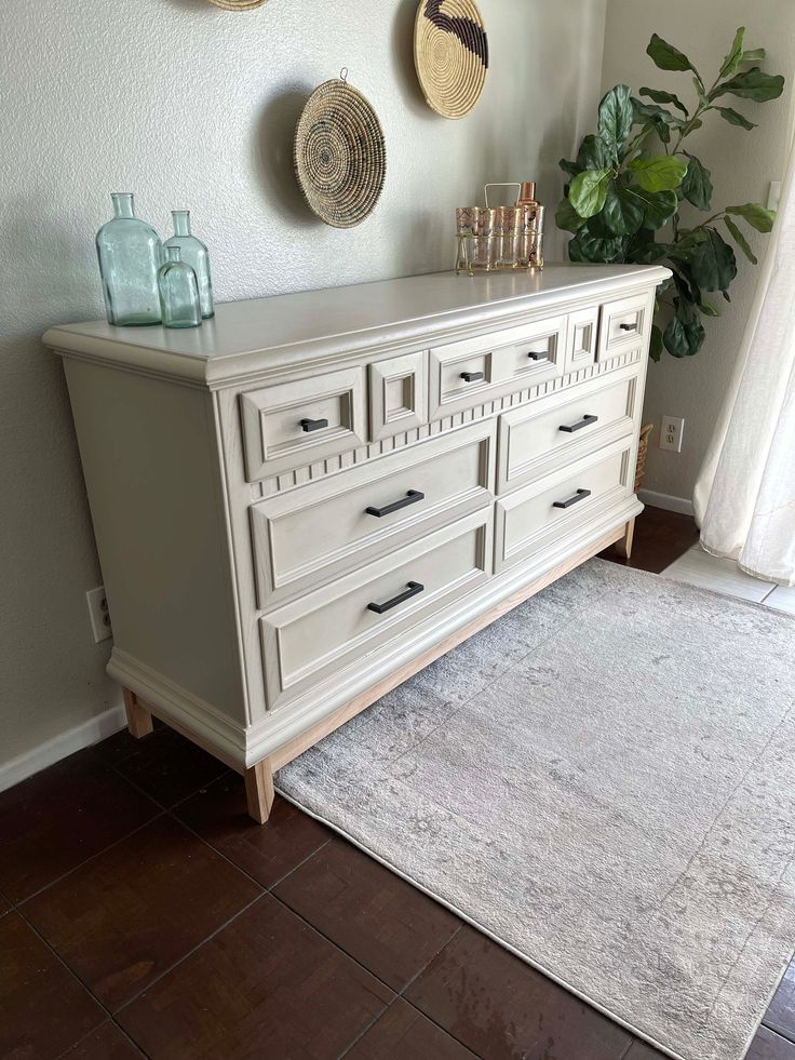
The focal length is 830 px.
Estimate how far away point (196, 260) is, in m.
1.615
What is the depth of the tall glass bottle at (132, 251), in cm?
157.7
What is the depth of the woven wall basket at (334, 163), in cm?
203.1
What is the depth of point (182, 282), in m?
1.537
